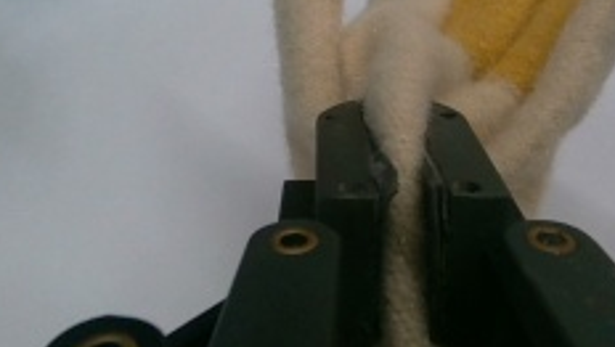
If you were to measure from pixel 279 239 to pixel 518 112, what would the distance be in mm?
78

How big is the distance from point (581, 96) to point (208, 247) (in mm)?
137

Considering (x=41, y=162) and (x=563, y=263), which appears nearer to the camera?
(x=563, y=263)

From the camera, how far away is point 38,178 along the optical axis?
23.6cm

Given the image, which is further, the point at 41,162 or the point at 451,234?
the point at 41,162

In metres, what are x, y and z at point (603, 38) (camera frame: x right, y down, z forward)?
(0.063, -0.029, 0.118)

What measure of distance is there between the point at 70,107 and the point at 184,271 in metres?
0.10

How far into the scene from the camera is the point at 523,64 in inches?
5.36

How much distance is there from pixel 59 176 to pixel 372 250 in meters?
0.19

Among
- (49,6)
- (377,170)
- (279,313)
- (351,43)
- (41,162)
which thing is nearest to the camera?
(279,313)

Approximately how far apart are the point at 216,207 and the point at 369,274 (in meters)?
0.14

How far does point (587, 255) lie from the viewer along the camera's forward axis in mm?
70

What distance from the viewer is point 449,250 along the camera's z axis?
80 millimetres

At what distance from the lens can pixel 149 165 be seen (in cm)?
23.4

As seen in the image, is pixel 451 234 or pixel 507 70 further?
pixel 507 70

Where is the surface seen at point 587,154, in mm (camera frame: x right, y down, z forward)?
(107, -7, 216)

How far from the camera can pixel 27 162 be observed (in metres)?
0.24

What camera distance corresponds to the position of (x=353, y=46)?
0.13 metres

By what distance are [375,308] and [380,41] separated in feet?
0.22

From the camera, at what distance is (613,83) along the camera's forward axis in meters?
0.23

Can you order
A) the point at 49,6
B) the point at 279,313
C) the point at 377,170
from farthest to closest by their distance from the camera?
the point at 49,6 → the point at 377,170 → the point at 279,313

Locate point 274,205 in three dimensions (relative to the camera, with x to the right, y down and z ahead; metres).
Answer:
(-0.012, 0.011, 0.218)

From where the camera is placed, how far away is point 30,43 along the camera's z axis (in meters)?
0.28
